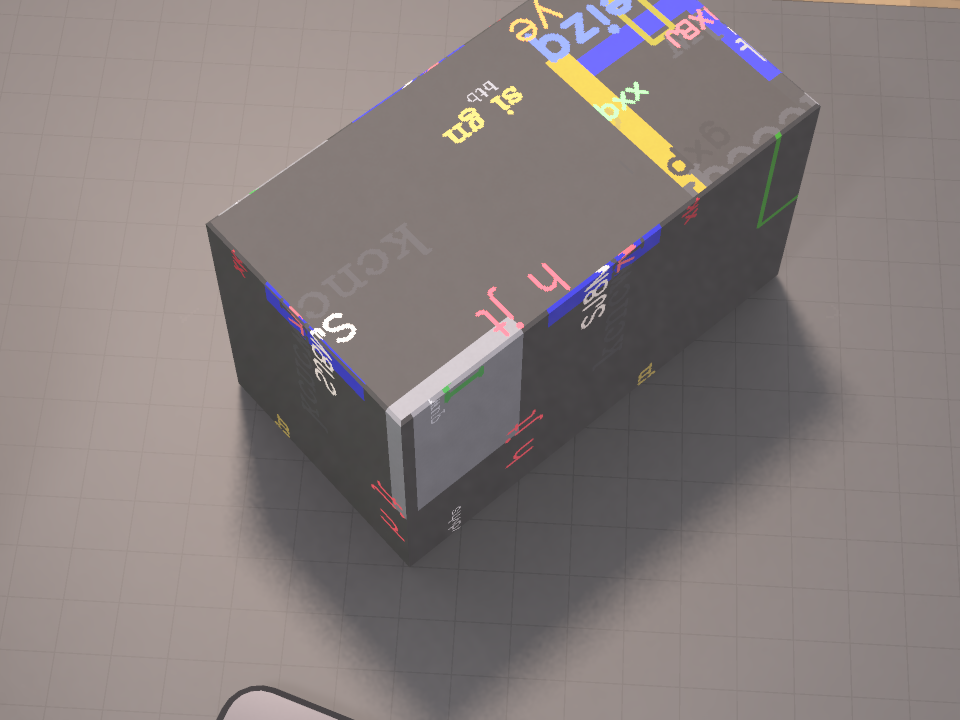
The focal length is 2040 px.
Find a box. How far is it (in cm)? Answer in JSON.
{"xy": [509, 249], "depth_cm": 44.4}
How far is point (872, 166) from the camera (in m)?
0.546
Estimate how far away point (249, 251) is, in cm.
44.3
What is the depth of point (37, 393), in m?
0.511
